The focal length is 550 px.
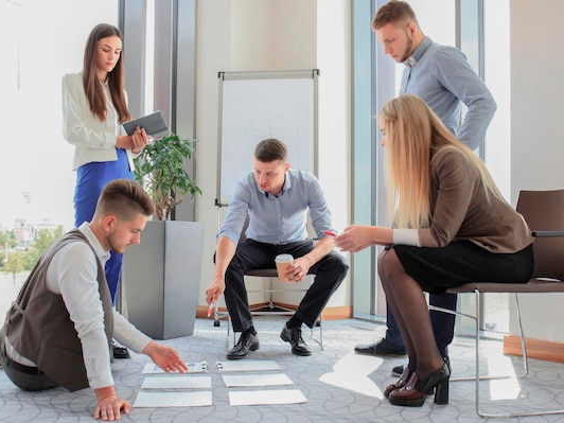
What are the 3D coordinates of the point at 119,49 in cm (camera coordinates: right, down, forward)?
(-78, -77, 263)

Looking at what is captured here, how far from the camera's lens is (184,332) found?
3.20 meters

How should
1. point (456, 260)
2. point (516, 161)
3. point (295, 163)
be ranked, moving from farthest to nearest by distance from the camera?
point (295, 163)
point (516, 161)
point (456, 260)

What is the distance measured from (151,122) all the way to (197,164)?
133cm

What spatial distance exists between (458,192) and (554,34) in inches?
54.4

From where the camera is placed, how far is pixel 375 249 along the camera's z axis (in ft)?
12.7

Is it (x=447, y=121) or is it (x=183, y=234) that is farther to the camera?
(x=183, y=234)

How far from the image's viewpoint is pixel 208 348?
2.89 metres

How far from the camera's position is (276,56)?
4188 millimetres

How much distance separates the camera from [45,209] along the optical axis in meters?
3.25

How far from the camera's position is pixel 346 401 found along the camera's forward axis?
6.42 ft

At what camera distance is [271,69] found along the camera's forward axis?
4210 millimetres

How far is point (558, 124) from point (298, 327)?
61.8 inches

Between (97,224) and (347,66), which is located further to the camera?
(347,66)

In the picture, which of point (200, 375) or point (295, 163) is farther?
point (295, 163)

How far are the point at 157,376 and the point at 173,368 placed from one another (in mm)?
555

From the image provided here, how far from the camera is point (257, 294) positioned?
4.03m

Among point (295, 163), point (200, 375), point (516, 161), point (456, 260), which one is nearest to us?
point (456, 260)

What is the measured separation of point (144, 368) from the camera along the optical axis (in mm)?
2359

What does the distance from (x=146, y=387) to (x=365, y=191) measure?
2.34 metres

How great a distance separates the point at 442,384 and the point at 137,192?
3.96 feet

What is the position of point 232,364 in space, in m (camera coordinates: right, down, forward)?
(-0.22, 0.68, 2.48)

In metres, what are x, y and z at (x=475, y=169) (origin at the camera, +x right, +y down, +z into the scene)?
(0.64, -0.14, 1.85)
